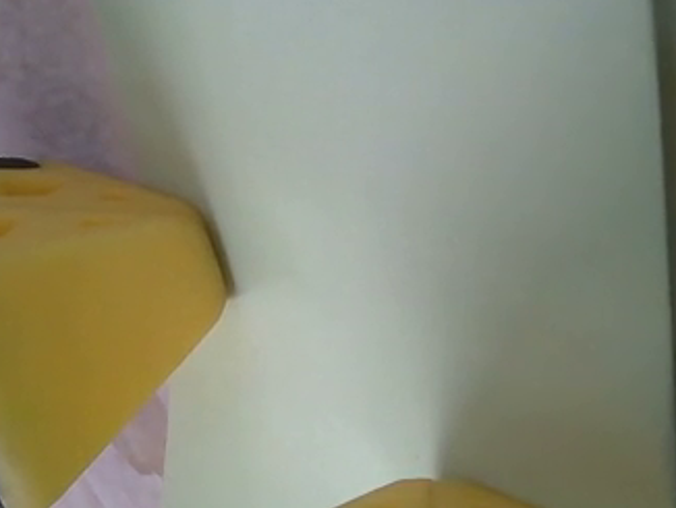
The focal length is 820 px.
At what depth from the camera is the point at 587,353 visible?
0.220 feet

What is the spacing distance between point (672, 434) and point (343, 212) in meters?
0.041

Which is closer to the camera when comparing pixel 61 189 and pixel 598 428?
pixel 598 428

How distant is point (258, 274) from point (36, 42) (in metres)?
0.070

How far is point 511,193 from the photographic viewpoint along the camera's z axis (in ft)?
0.224

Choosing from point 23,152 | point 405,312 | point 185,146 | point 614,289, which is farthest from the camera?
point 23,152

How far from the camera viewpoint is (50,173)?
0.425 feet

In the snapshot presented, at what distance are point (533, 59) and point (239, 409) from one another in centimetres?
8.1

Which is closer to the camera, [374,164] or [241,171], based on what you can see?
[374,164]

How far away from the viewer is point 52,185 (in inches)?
4.86

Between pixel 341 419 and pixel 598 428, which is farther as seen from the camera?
pixel 341 419

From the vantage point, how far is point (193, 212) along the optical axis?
0.368 feet

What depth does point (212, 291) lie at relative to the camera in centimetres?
11.3

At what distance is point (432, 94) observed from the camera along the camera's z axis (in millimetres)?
72

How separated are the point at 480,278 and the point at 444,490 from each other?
0.085 feet

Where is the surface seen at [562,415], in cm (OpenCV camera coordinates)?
(2.0, 1.4, 7.2)

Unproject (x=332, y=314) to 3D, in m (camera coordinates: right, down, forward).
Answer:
(0.000, 0.007, 0.097)

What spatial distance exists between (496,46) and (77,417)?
6.5cm

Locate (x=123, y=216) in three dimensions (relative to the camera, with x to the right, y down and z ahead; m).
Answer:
(-0.027, -0.005, 0.108)

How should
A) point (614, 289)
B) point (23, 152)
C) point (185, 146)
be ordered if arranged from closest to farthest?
point (614, 289) < point (185, 146) < point (23, 152)

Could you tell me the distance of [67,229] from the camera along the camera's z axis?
0.101 metres

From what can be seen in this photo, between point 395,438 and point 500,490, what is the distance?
0.051ft

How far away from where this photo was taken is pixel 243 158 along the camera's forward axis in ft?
0.332
